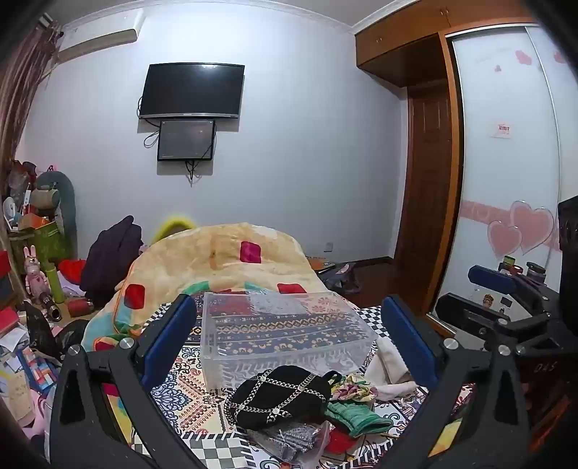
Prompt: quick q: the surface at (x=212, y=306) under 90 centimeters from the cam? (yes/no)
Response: yes

